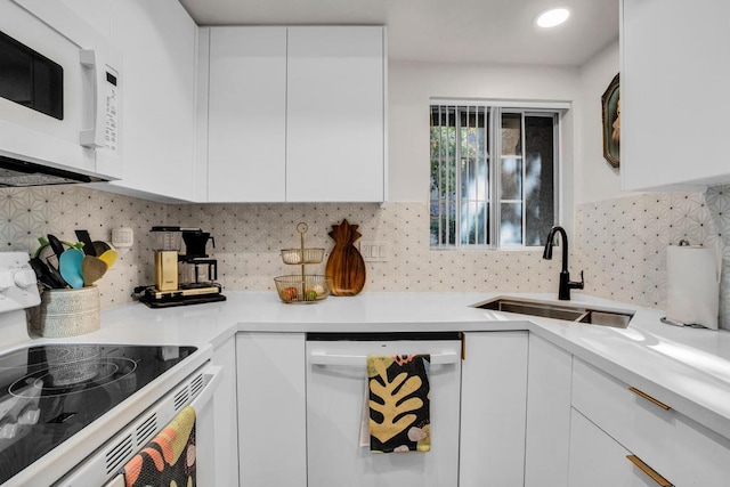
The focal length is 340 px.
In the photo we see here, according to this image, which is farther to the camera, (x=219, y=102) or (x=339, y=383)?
(x=219, y=102)

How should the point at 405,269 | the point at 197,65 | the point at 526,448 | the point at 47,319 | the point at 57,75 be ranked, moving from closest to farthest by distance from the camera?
1. the point at 57,75
2. the point at 47,319
3. the point at 526,448
4. the point at 197,65
5. the point at 405,269

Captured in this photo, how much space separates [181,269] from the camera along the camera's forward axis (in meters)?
1.90

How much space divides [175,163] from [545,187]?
81.7 inches

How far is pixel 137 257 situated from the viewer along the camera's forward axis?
66.3 inches

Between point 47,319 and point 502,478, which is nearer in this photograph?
point 47,319

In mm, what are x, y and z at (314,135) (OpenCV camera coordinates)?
(-245, -523, 1621)

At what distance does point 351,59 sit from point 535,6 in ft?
2.78

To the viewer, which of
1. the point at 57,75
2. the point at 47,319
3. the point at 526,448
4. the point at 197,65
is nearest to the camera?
the point at 57,75

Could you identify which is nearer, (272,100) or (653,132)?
(653,132)

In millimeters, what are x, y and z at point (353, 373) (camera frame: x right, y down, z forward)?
(-48, 518, 1337)

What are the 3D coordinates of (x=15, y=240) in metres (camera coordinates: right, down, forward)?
(-1.16, -0.01, 1.11)

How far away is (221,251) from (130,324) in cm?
76

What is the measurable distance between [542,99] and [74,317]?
2.47 meters

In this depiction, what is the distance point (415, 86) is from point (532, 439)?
186cm

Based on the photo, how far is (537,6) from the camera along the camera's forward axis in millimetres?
1491

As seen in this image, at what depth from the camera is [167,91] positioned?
1.38 m

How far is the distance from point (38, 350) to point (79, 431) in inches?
24.0

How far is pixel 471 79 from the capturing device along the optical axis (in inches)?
78.4

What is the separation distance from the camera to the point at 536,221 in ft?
6.91

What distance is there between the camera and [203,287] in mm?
1665

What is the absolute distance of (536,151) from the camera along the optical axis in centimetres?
212

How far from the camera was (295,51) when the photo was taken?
1.61 m
